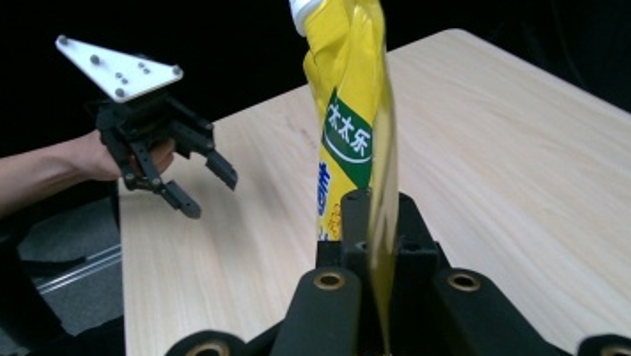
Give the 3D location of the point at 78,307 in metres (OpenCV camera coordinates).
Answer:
(-0.731, 0.401, 1.211)

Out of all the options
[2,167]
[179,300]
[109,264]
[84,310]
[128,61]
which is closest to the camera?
[128,61]

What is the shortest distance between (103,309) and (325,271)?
1342 millimetres

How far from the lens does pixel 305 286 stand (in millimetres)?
69

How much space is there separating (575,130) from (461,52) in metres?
0.234

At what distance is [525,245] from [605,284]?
0.067 meters

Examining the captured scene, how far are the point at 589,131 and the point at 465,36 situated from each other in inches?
11.31

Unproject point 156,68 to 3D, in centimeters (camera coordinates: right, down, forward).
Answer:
(-14.5, -10.0, 36.2)

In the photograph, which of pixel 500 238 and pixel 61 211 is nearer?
pixel 500 238

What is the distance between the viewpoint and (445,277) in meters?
0.071

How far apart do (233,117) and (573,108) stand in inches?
18.59

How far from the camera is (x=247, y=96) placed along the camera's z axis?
3.189 feet

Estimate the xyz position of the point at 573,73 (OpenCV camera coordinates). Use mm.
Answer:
(920, -374, 1331)

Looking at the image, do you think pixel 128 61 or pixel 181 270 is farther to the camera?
pixel 181 270

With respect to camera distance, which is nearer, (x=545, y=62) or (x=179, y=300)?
(x=179, y=300)

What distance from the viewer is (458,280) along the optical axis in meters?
0.070

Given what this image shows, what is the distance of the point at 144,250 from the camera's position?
44.8 centimetres

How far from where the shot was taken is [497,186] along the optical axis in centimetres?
40.2

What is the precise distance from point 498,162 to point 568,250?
12.7 cm

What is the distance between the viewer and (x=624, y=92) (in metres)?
1.213

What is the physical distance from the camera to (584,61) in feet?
4.197

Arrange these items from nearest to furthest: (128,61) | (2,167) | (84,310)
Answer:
1. (128,61)
2. (2,167)
3. (84,310)

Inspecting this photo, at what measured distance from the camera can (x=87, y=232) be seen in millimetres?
1447
